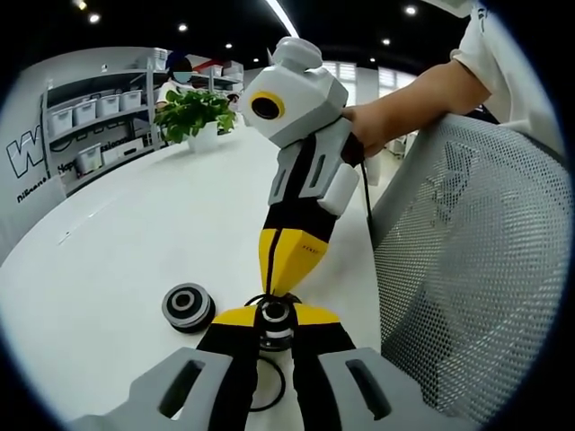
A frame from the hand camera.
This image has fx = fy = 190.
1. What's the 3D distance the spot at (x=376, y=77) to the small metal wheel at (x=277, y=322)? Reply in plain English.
Estimated: 6065 mm.
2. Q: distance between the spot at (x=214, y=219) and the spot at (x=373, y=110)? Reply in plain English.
About 246 mm apart.
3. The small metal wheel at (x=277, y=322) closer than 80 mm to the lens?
no
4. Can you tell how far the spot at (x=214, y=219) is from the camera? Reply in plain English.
Looks like 260 mm.
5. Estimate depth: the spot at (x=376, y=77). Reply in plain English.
Looks like 3774 mm.
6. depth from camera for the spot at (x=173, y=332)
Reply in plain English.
115 mm or so.
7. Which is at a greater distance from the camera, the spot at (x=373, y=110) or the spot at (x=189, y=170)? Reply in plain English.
the spot at (x=189, y=170)
